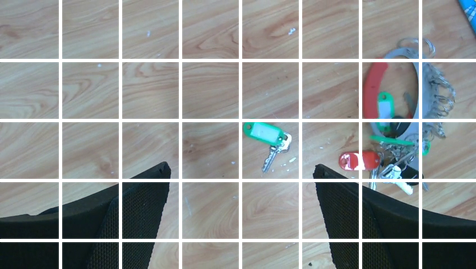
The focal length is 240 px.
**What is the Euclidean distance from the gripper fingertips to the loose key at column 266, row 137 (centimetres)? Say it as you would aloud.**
fourteen centimetres

